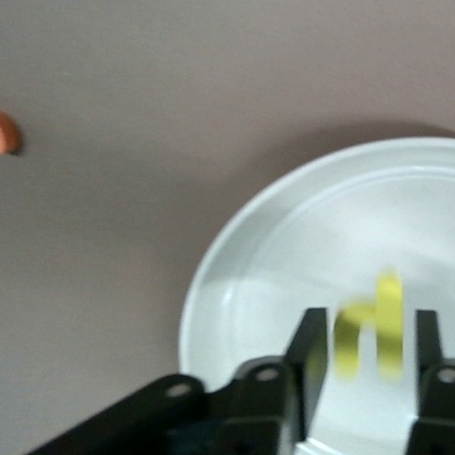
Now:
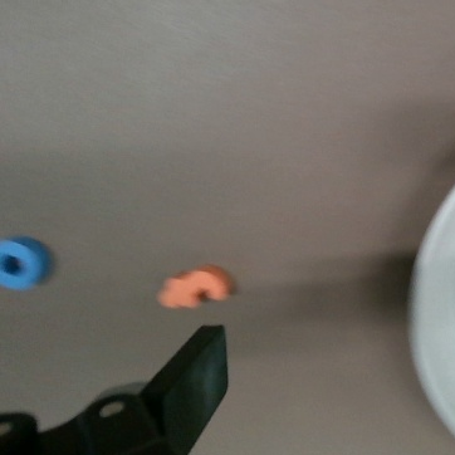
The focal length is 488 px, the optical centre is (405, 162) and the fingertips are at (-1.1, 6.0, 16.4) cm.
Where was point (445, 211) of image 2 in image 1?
[288, 178]
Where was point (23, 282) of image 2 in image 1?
out of view
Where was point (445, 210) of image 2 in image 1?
[288, 177]
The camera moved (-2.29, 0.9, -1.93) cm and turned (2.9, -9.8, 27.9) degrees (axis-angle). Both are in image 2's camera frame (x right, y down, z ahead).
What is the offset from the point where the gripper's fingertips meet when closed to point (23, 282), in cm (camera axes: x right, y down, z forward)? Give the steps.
In image 1: out of view, so can't triangulate
Depth ≈ 23.6 cm
Right of the camera ≈ -18.7 cm
Down from the camera ≈ 5.8 cm
Offset = (right, down, depth) - fingertips = (-18.7, 5.8, 23.6) - (-1.1, 6.0, 16.4) = (-17.6, -0.2, 7.2) cm
Would closing now pinch that exact spot? no
